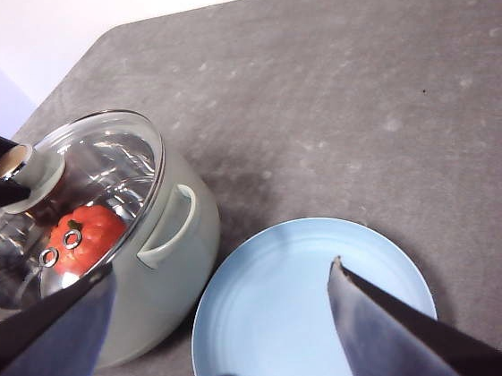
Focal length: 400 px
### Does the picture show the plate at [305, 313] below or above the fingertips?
The plate at [305, 313] appears below the fingertips in the picture.

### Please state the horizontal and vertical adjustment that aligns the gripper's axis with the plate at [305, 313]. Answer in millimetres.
To center the plate at [305, 313] on the tool axis, the gripper moves 73mm to the right and 153mm down.

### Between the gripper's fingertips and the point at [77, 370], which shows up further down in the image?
In the image, the point at [77, 370] appears further down.

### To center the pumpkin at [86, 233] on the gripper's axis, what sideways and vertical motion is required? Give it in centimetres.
The gripper should go 13cm to the left and 10cm down.

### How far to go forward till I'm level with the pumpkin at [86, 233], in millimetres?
About 229mm.

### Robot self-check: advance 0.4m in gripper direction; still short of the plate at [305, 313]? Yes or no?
No.

